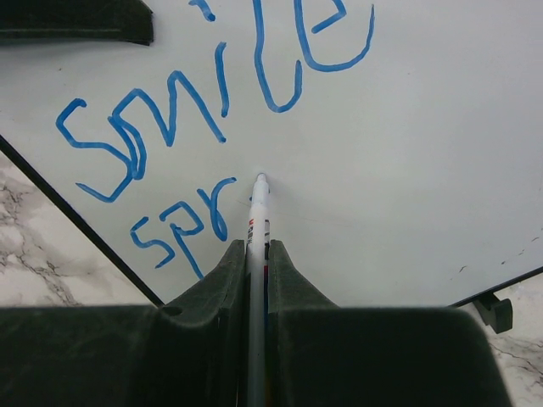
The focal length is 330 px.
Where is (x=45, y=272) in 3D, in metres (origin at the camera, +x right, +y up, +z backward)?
(-0.250, -0.073, -0.360)

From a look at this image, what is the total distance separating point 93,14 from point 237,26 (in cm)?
5.9

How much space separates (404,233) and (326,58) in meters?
0.124

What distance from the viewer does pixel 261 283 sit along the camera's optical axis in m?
0.101

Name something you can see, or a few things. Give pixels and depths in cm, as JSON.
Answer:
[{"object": "white marker", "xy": [256, 216], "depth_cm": 15.3}]

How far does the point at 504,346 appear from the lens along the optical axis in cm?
27.0

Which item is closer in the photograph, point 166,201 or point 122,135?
point 122,135

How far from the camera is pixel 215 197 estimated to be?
19.0cm

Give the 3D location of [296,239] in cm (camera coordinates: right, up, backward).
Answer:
(1.4, -2.1, -21.1)

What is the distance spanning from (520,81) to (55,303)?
44.1cm

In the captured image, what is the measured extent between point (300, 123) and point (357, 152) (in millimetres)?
37

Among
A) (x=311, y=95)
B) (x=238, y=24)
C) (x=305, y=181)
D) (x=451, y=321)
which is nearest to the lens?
(x=451, y=321)

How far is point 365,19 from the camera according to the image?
0.505ft

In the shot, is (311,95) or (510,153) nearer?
(311,95)

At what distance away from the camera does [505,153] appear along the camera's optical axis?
201 mm

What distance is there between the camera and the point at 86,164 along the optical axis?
0.170 m

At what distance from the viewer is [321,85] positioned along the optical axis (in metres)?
0.167

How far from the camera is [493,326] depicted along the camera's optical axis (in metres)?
0.257
